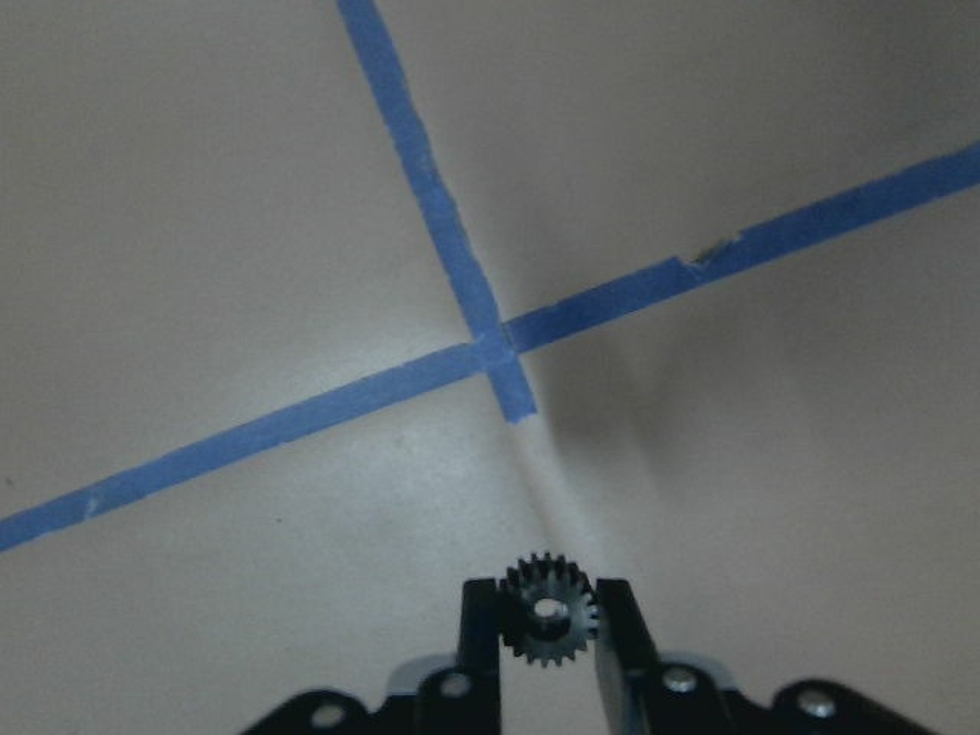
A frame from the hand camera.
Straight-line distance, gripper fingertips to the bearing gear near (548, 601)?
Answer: The fingertips are 6 millimeters from the bearing gear near (548, 601).
